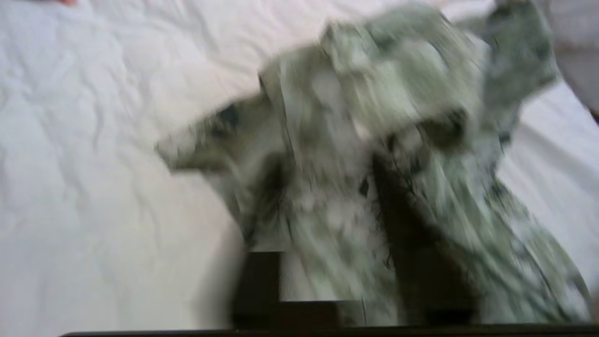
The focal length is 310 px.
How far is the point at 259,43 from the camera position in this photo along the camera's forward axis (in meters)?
0.472

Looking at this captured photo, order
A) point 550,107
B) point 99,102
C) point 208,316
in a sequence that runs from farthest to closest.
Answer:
point 550,107 > point 99,102 > point 208,316

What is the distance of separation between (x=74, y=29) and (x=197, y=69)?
0.613ft

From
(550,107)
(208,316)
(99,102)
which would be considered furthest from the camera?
(550,107)

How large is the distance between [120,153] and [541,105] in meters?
0.648

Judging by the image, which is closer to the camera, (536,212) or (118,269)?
(118,269)

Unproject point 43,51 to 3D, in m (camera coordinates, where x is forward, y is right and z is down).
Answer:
(0.418, -0.357, -0.170)

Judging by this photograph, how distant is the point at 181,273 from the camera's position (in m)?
0.350

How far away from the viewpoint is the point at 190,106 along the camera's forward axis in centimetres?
42.3

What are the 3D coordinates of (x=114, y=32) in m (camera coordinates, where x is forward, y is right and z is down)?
(0.448, -0.275, -0.210)

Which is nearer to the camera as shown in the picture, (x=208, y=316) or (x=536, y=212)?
(x=208, y=316)

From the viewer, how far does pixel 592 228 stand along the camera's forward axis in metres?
0.441

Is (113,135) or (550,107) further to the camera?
(550,107)

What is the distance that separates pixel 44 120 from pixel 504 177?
64.1 centimetres

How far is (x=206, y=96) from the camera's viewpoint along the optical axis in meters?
0.432

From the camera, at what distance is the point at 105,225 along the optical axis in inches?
13.96

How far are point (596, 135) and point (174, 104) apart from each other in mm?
672

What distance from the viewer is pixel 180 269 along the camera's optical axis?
13.83 inches

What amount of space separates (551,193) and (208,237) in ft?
1.630

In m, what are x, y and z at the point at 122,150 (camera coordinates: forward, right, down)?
(0.388, -0.227, -0.029)

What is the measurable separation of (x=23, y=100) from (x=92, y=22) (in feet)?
0.497

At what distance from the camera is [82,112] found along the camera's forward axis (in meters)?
0.397

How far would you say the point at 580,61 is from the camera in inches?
35.28
